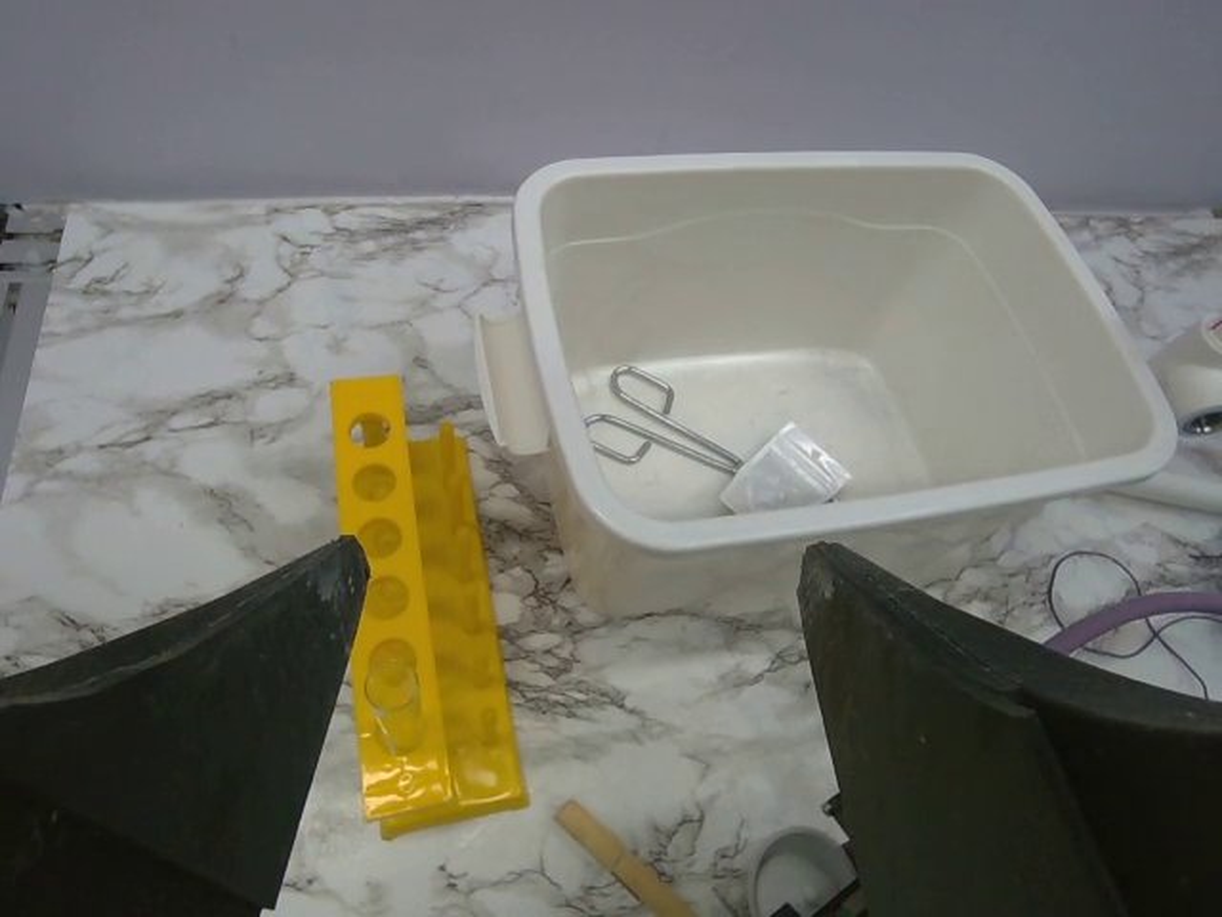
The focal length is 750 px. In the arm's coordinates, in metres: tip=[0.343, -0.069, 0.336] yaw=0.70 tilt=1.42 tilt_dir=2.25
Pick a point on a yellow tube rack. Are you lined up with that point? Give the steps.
Yellow tube rack: pixel (411, 612)
Going straight down, the gripper lands at: (506, 783)
Error right in the image ≈ -0.055 m
Error up in the image ≈ 0.066 m
Image right, in the arm's axes = (cos(yaw), sin(yaw)) = (cos(0.70), sin(0.70)) = (0.765, 0.644)
Image up, in the arm's axes = (-sin(yaw), cos(yaw)) = (-0.644, 0.765)
Move = error right · image right + error up · image up = -0.055 · (0.765, 0.644) + 0.066 · (-0.644, 0.765) = (-0.085, 0.015) m
Target = tip + move = (0.343, -0.069) + (-0.085, 0.015) = (0.258, -0.054) m
Distance to move = √((-0.085)² + 0.015²) = 0.086 m
Lined up (within 0.02 m)? 0.086 ≥ 0.02, so no
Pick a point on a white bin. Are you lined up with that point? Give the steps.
White bin: pixel (1127, 383)
Going straight down, the gripper lands at: (506, 783)
Error right in the image ≈ 0.313 m
Error up in the image ≈ 0.187 m
Image right, in the arm's axes = (cos(yaw), sin(yaw)) = (cos(0.70), sin(0.70)) = (0.765, 0.644)
Image up, in the arm's axes = (-sin(yaw), cos(yaw)) = (-0.644, 0.765)
Move = error right · image right + error up · image up = 0.313 · (0.765, 0.644) + 0.187 · (-0.644, 0.765) = (0.119, 0.345) m
Target = tip + move = (0.343, -0.069) + (0.119, 0.345) = (0.462, 0.276) m
Distance to move = √(0.119² + 0.345²) = 0.365 m
Lined up (within 0.02 m)? 0.365 ≥ 0.02, so no
